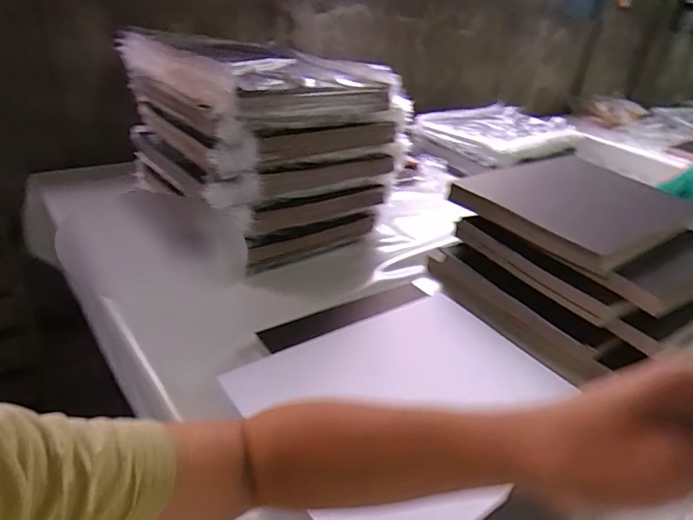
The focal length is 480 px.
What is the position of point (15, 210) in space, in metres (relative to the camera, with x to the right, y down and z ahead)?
(-0.881, -0.131, 1.264)

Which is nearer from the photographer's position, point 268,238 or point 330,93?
point 330,93

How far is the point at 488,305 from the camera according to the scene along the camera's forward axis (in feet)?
3.535

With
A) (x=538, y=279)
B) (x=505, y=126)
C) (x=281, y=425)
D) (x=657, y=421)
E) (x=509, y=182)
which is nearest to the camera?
(x=657, y=421)

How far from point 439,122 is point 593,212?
698mm

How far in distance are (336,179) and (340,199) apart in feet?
0.168

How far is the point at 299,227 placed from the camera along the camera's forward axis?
1035 millimetres

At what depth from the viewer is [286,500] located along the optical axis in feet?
1.026

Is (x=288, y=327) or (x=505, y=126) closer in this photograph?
(x=288, y=327)

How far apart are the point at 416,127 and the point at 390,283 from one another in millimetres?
860

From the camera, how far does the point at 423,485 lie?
0.848 feet

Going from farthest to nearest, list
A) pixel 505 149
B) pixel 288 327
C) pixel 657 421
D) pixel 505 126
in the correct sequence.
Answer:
1. pixel 505 126
2. pixel 505 149
3. pixel 288 327
4. pixel 657 421

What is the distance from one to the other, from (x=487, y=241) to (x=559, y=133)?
86.2 centimetres

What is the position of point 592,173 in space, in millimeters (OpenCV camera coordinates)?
(635, -224, 1229)

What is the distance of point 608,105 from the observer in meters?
2.411

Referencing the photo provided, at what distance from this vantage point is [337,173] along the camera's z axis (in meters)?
1.037

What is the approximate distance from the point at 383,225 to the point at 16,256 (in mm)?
1005

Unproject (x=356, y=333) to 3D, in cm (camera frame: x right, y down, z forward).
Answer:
(1.8, 13.4, 86.7)

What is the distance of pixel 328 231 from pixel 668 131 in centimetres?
216.4

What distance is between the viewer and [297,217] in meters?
1.017

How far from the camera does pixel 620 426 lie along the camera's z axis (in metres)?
0.186

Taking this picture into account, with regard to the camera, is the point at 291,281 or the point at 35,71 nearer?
the point at 291,281

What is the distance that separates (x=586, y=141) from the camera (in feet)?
5.846
